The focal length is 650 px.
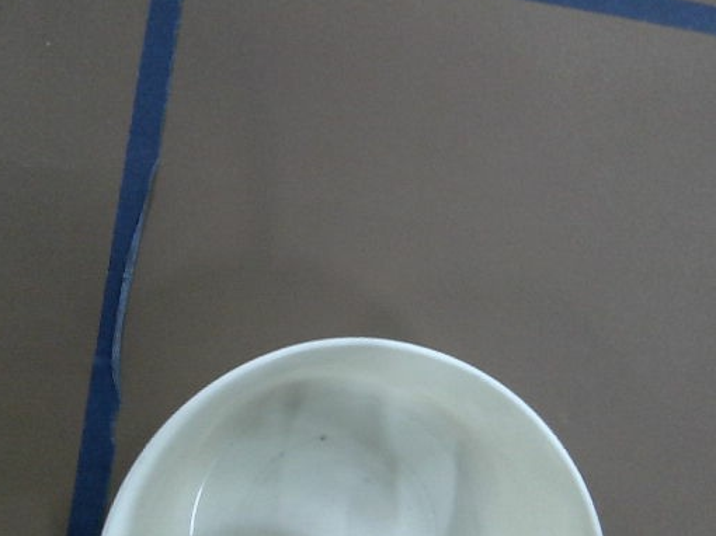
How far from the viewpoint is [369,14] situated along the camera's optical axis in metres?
0.209

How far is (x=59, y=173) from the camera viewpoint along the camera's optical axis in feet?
0.635

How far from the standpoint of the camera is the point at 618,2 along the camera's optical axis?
22.3cm

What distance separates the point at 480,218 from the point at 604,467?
0.293ft

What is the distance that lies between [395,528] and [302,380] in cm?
5.5

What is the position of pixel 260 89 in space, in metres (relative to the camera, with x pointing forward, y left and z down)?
(0.202, 0.030, -0.055)

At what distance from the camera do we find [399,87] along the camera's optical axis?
8.21 inches

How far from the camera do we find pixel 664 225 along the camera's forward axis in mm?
216

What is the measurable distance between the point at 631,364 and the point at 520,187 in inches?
2.62

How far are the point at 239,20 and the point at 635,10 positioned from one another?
0.130 meters

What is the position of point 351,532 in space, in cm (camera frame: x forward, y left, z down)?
(19.7, 0.2, 8.1)

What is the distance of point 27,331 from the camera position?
18.8 centimetres

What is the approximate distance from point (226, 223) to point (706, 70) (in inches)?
6.49

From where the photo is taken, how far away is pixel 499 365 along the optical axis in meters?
0.208

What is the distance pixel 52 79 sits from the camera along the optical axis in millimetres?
195

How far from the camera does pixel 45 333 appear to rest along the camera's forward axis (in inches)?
7.45

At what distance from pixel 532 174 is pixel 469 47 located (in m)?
0.046

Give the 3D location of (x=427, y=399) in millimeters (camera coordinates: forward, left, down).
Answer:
(194, -21, 39)
